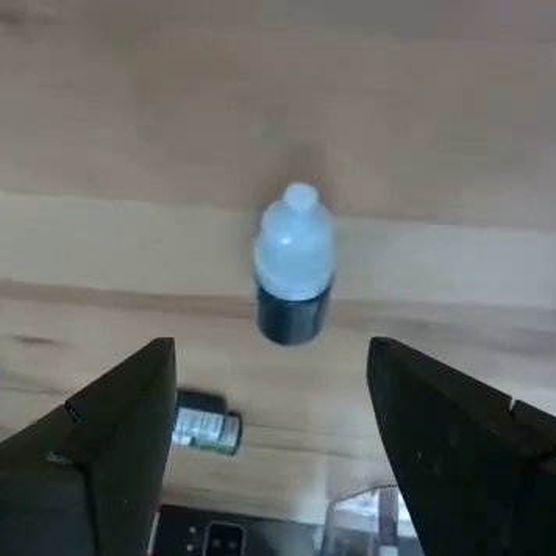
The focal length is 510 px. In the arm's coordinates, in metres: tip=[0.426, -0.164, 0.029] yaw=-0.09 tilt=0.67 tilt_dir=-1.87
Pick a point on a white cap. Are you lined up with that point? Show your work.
White cap: at (292, 291)
Going straight down, the gripper lands at: (290, 309)
Gap right in the picture ≈ -0.001 m
Gap up in the picture ≈ 0.007 m
Picture right, in the arm's axes = (cos(yaw), sin(yaw)) = (cos(-0.09), sin(-0.09)) = (0.996, -0.090)
Picture up, in the arm's axes = (-sin(yaw), cos(yaw)) = (0.090, 0.996)
Move = gap right × picture right + gap up × picture up = -0.001 × (0.996, -0.090) + 0.007 × (0.090, 0.996) = (0.000, 0.007) m
New position = tip + move = (0.426, -0.164) + (0.000, 0.007) = (0.426, -0.157) m
Distance to move = √(0.000² + 0.007²) = 0.007 m
Lined up (within 0.02 m)? 0.007 < 0.02, so yes
